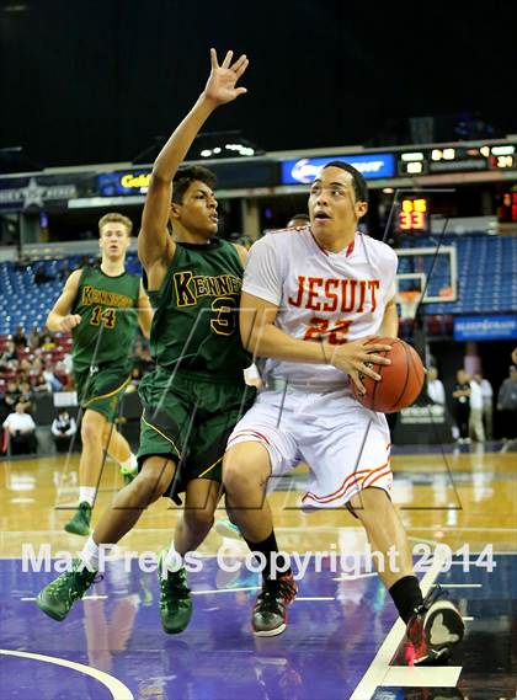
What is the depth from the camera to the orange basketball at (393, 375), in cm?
439.5
